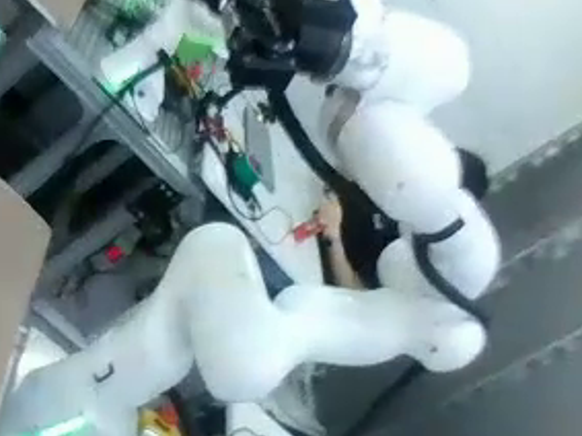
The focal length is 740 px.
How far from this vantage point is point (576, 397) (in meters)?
3.17

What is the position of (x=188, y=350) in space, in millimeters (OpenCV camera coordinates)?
(-144, 186, 1027)

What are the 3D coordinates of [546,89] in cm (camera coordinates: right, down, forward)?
(148.8, -76.8, 414.1)

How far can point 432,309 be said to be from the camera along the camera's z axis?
107.2 cm

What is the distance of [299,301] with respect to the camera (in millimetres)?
1047

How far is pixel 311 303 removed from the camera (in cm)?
105.2

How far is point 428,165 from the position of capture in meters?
0.82

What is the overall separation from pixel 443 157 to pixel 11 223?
650 millimetres

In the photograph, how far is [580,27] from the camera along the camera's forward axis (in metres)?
3.89

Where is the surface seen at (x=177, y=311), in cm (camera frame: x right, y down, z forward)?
(-15.8, 13.1, 102.9)

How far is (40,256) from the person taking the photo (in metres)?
1.08

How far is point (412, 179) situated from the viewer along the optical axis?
81.3cm

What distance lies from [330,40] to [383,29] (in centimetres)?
8.8

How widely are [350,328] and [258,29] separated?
48.7 centimetres

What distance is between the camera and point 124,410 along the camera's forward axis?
3.325ft
